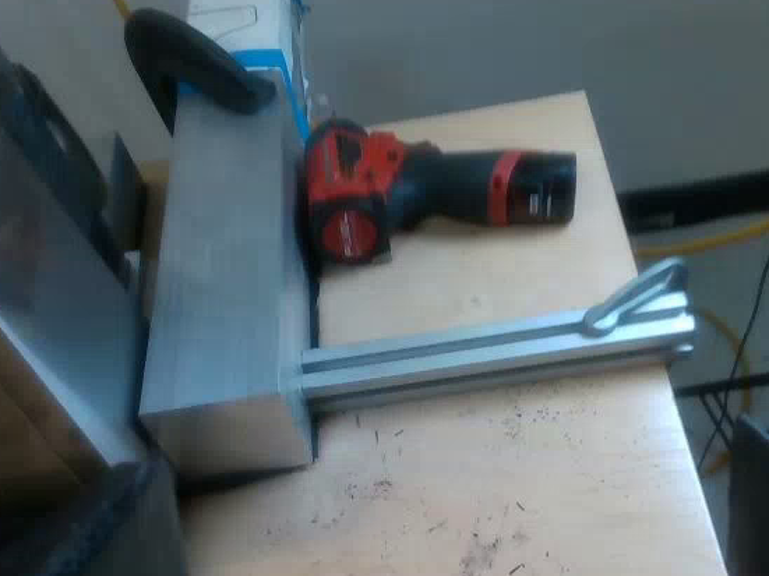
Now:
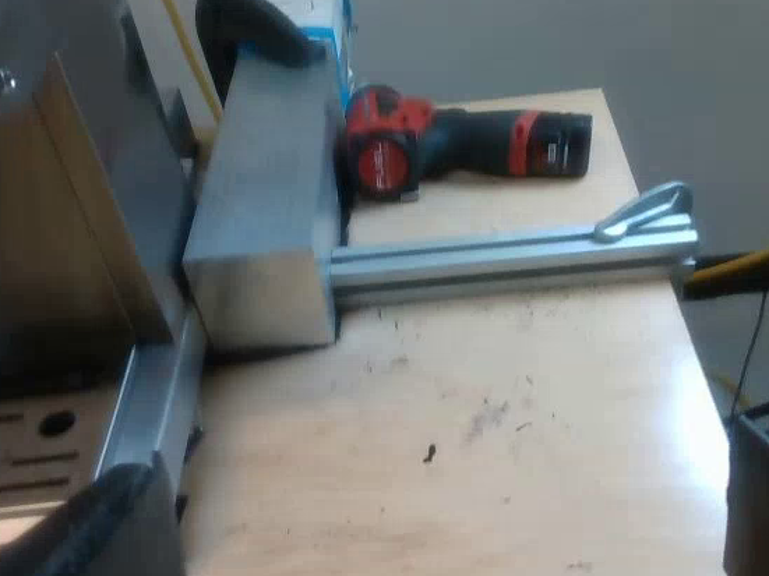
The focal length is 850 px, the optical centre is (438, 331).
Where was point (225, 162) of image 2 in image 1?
[176, 264]
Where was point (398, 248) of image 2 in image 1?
[373, 350]
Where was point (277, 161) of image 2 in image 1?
[233, 259]
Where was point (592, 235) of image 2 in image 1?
[581, 326]
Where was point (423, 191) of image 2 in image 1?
[396, 250]
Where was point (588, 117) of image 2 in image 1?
[572, 158]
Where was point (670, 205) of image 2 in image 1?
[664, 285]
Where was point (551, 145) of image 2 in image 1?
[533, 196]
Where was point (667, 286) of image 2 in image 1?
[661, 375]
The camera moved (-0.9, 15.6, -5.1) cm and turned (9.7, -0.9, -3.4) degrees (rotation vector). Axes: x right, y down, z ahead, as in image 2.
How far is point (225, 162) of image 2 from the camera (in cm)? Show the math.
Match in image 1: (176, 264)
Lens distortion: small
Without the rotation = (176, 264) rotated by (-9.7, 0.9, 3.4) degrees = (191, 393)
Disparity in y = 393 - 162 = 231 px
Pixels from centre = 393 - 331 = 62 px
Depth = (focal length * move down - pixels from centre * move ahead) / disparity = (850 * 15.6 - 62 * (-5.1)) / 231 = (13260 - (-316.2)) / 231 = 13576.2 / 231 = 58.8 cm
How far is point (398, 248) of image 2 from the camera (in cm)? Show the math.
Match in image 1: (373, 350)
Lens distortion: small
Without the rotation = (373, 350) rotated by (-9.7, 0.9, 3.4) degrees = (380, 492)
Disparity in y = 492 - 248 = 244 px
Pixels from centre = 492 - 331 = 161 px
Depth = (focal length * move down - pixels from centre * move ahead) / disparity = (850 * 15.6 - 161 * (-5.1)) / 244 = (13260 - (-821.1)) / 244 = 14081.1 / 244 = 57.7 cm
